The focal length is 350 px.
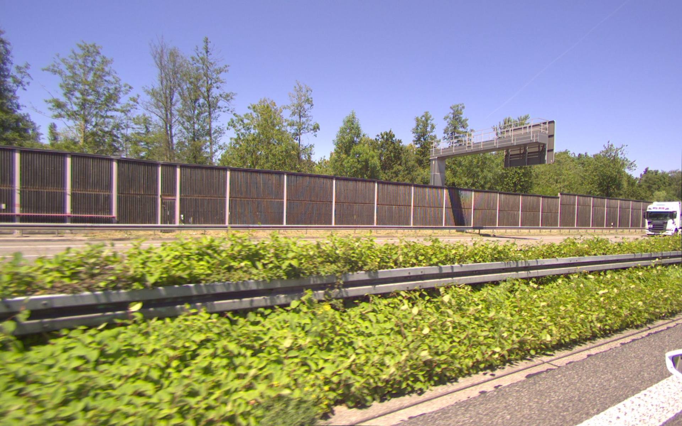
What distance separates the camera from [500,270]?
18.9ft

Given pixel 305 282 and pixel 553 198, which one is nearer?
pixel 305 282

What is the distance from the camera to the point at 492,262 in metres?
5.59

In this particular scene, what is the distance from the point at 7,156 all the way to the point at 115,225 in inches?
228

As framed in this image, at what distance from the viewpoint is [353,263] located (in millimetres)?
4373

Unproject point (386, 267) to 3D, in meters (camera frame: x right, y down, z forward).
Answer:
(0.58, 0.68, 4.75)

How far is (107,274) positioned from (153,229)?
20.1 m

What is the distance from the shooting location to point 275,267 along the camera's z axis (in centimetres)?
377

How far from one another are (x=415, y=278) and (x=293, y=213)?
2141cm

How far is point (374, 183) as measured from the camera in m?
29.3

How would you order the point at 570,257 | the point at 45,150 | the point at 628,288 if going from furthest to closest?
the point at 45,150 > the point at 570,257 > the point at 628,288

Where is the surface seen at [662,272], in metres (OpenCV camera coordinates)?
(7.25, 1.24, 7.94)

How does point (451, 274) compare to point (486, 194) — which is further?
point (486, 194)

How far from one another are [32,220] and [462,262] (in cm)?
2150

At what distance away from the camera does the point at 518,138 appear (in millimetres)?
26084

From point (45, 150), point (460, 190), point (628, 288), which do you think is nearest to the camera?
point (628, 288)

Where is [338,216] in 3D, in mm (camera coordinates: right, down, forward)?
(-384, 93, 27652)

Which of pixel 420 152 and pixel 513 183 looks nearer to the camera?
pixel 513 183

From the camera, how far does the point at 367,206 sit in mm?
28995

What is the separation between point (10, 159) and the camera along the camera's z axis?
17.3m

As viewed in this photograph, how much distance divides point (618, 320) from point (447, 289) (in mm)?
2509

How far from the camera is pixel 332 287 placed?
4.15m

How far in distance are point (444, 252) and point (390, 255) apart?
88 cm
